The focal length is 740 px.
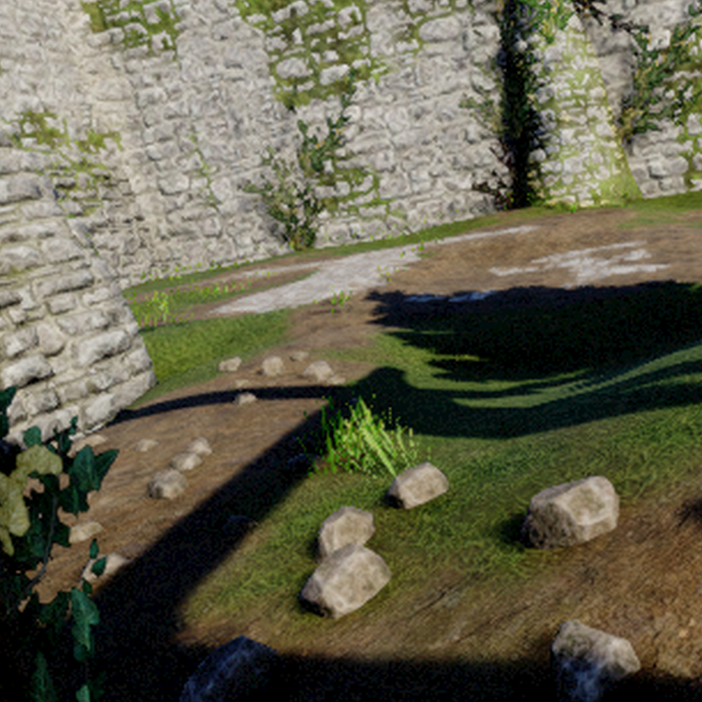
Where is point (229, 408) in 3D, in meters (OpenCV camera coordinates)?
(-1.09, 0.51, 7.29)

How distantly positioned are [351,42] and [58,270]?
16101 mm

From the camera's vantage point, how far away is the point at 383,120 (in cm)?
2357

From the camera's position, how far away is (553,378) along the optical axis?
804cm

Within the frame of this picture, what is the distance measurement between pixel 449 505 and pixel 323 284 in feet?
42.2

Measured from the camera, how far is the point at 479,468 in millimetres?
4096

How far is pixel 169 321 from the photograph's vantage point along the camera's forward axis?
595 inches

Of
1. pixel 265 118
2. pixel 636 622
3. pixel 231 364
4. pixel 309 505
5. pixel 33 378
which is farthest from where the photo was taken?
pixel 265 118

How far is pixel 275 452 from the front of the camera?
5.67 meters

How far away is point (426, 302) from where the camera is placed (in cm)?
1268

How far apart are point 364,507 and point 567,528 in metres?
1.64

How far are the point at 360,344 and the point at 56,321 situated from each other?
12.7 feet

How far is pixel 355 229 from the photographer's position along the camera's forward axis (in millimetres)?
24924

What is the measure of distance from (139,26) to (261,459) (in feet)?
79.4

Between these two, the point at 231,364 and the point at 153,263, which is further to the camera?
the point at 153,263

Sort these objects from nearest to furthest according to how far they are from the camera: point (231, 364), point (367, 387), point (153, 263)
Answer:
1. point (367, 387)
2. point (231, 364)
3. point (153, 263)

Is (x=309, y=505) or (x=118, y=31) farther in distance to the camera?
(x=118, y=31)

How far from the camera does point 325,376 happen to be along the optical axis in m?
8.10

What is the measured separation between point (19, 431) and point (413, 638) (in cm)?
817

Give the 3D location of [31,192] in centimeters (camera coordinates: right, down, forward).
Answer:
(-410, -213, 1035)

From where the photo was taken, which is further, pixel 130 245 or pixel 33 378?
pixel 130 245

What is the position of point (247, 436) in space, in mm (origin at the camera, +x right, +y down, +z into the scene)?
(-785, 662, 6270)

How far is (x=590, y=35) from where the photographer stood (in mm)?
20606
